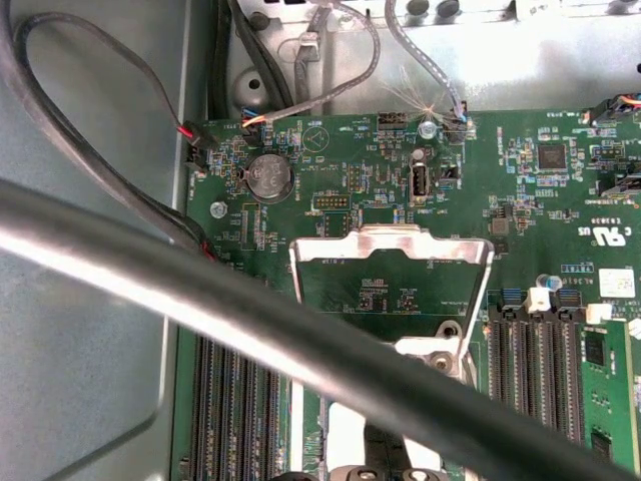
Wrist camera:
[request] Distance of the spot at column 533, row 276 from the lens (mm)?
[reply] Roughly 164 mm
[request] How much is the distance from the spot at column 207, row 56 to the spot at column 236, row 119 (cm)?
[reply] Roughly 4.8 cm
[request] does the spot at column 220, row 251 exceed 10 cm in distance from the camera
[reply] Yes
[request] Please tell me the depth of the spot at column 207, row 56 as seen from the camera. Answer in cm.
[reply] Roughly 20.7 cm
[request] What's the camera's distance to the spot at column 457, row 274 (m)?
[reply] Roughly 0.168 m
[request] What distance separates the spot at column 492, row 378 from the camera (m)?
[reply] Roughly 0.159 m
